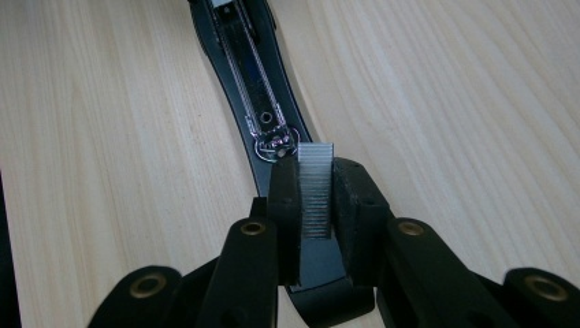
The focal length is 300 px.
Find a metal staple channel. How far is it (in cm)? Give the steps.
Position in the image: (315, 152)
Edges: (315, 144), (315, 238)
Span in the image = 238 - 144 = 94 px
Physical span ≈ 3.3 cm
Depth = focal length * physical span / span in the image = 300 * 3.3 / 94 = 10.5 cm
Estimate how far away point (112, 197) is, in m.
0.204
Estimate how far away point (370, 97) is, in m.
0.196
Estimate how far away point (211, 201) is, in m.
0.195
